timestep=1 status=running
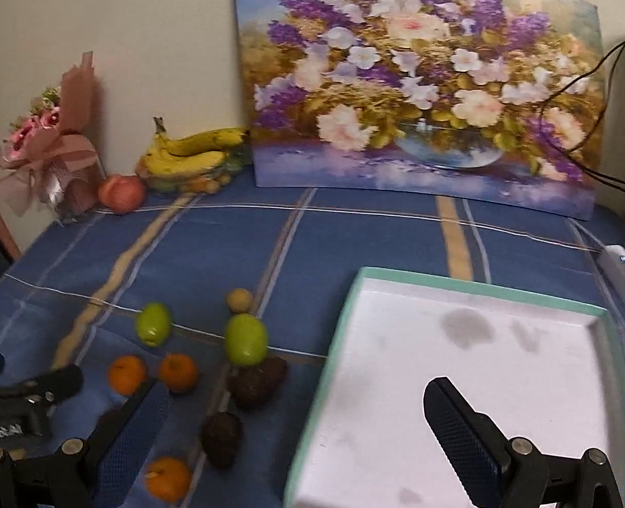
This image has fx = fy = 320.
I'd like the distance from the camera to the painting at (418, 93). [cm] About 39.3 cm.
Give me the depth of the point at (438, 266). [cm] About 32.9 cm.
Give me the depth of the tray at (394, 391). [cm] About 23.1 cm.
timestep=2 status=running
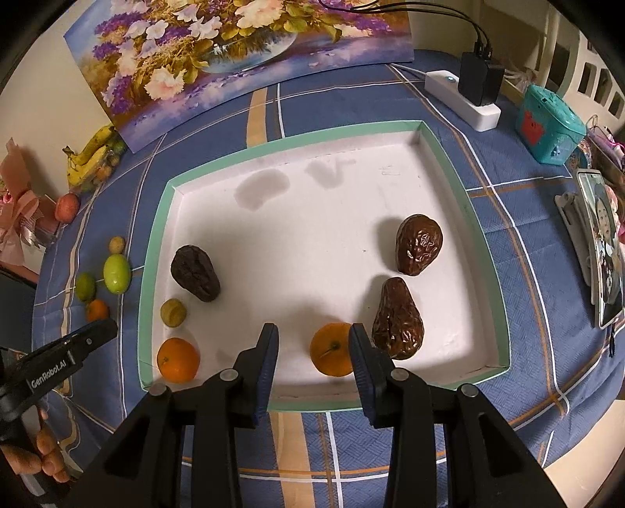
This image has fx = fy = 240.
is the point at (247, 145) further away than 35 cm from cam No.
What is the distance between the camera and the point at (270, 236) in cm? About 20.8 cm.
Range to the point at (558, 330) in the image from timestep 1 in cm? About 25.0 cm.
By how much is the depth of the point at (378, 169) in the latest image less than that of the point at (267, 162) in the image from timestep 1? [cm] 29.1 cm.
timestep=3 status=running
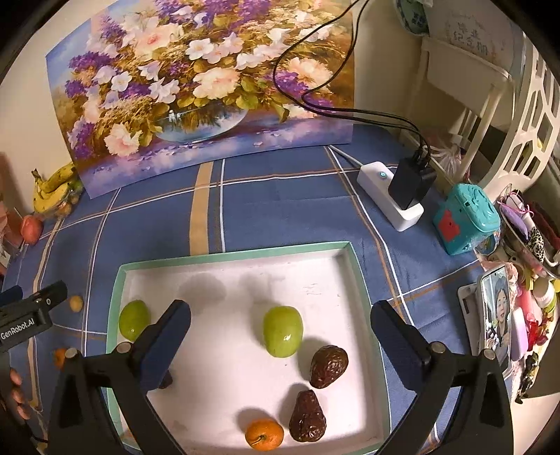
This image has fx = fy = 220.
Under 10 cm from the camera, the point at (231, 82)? No.
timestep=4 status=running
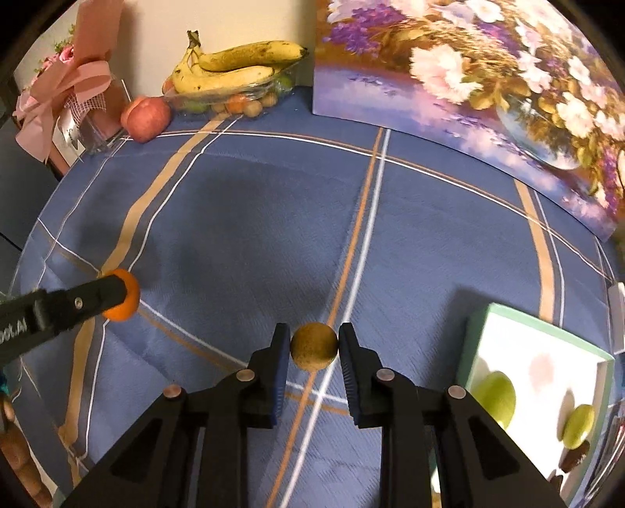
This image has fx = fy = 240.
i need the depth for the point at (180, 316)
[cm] About 16.6 cm.
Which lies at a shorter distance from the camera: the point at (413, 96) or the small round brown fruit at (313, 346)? The small round brown fruit at (313, 346).
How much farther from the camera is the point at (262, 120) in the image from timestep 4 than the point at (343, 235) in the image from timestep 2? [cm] 7.2 cm.
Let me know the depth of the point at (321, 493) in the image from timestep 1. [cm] About 17.3 cm.
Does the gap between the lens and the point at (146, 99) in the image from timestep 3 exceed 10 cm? Yes.
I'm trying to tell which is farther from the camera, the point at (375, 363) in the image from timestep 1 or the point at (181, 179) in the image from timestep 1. The point at (181, 179) in the image from timestep 1.
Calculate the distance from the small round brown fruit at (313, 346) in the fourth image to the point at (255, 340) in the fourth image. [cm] About 6.5 cm.
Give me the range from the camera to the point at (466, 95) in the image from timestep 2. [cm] About 19.0 cm.
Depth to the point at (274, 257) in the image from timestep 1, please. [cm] About 37.1 cm.
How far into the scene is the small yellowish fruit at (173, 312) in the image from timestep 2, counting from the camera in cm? About 18.9 cm.
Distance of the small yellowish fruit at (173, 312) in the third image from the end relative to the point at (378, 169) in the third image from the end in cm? About 23.3 cm.
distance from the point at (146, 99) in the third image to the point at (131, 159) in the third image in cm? About 12.4 cm.
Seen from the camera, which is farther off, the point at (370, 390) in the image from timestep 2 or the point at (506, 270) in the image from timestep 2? The point at (506, 270) in the image from timestep 2.
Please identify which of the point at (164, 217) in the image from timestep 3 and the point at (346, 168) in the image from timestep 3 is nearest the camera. The point at (164, 217) in the image from timestep 3.
